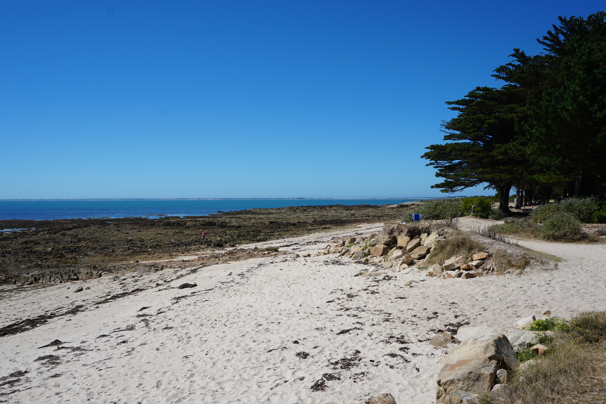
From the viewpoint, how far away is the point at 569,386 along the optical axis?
3.38 metres

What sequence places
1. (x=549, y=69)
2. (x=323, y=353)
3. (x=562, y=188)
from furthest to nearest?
(x=562, y=188)
(x=549, y=69)
(x=323, y=353)

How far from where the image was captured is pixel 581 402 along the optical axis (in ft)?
10.4

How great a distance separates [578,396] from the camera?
3.23 m

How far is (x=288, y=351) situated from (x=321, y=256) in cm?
962

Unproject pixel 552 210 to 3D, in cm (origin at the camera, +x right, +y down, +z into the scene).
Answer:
(1309, 44, 1744)

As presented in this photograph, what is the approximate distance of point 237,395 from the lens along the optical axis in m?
4.94

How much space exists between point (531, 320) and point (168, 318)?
8.07 meters

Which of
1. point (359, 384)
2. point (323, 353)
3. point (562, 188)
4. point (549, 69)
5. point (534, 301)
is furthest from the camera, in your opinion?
point (562, 188)

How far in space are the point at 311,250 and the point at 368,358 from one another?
12.8 metres

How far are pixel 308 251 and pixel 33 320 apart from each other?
11.7 metres

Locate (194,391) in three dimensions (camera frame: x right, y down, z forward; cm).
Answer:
(-168, 293, 515)

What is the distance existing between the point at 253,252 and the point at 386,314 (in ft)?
42.5

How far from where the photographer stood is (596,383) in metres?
3.34

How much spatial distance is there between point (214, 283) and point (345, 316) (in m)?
6.30

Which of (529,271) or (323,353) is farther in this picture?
(529,271)

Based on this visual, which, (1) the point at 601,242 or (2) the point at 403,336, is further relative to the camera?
(1) the point at 601,242

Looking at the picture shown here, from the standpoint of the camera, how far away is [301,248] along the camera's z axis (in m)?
19.4

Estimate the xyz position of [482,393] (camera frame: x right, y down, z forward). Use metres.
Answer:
(2.13, 2.27, 3.95)

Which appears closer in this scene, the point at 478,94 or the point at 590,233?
the point at 590,233

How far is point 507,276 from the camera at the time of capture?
8.93 m

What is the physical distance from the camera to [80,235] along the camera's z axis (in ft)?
102

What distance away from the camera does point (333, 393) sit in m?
4.79
